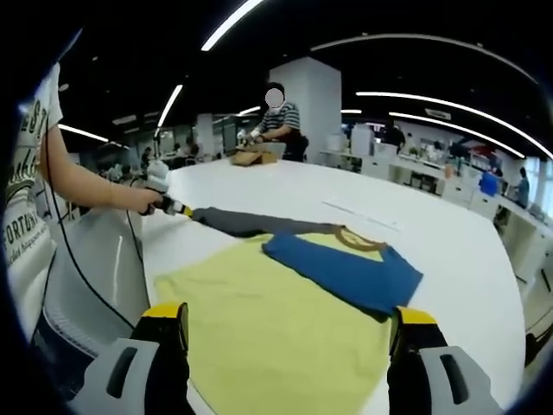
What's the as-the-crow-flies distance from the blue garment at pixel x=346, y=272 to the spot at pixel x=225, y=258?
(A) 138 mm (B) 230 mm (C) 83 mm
B
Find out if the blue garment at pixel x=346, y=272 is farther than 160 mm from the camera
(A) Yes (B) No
A
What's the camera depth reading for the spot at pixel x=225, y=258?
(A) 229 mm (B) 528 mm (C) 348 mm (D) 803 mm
C
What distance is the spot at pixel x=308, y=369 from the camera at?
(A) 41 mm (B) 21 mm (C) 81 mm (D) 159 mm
D
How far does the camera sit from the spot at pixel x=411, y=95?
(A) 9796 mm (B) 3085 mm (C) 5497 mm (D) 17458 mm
B
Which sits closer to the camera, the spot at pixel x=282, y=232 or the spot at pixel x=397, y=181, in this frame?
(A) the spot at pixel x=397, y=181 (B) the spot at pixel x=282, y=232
B
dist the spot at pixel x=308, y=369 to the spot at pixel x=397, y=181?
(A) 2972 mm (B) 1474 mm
A
